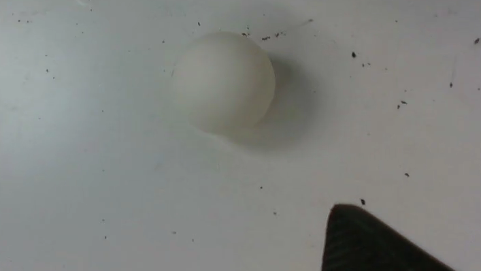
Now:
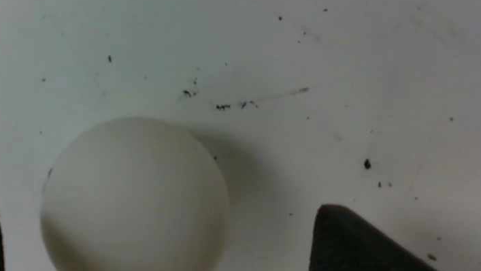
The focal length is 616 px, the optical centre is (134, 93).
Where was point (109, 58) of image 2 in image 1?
[198, 23]
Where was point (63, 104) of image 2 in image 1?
[175, 52]
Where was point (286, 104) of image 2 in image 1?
[301, 30]
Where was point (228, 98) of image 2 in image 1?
[268, 33]
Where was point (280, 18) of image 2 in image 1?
out of view
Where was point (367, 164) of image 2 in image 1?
[353, 54]
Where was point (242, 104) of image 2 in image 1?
[276, 35]
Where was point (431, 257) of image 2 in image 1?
[404, 102]
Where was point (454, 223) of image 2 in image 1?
[413, 79]
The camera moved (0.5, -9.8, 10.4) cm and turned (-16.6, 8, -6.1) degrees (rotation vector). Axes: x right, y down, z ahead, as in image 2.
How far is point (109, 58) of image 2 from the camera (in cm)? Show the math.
Match in image 1: (198, 23)
Lens distortion: small
Corrected for the turn = (198, 23) rotated by (16.6, -8, 6.1) degrees = (131, -165)
Parallax in y = -165 - 58 = -223 px
Pixels from centre = -165 - 93 = -258 px
Depth = (focal length * move down - pixels from centre * move ahead) / parallax = (616 * (-9.8) - (-258) * 10.4) / (-223) = (-6036.8 - (-2683.2)) / (-223) = -3353.6 / (-223) = 15.0 cm
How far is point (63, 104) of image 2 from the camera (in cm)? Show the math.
Match in image 1: (175, 52)
Lens distortion: small
Corrected for the turn = (175, 52) rotated by (16.6, -8, 6.1) degrees = (103, -136)
Parallax in y = -136 - 104 = -240 px
Pixels from centre = -136 - 93 = -229 px
Depth = (focal length * move down - pixels from centre * move ahead) / parallax = (616 * (-9.8) - (-229) * 10.4) / (-240) = (-6036.8 - (-2381.6)) / (-240) = -3655.2 / (-240) = 15.2 cm
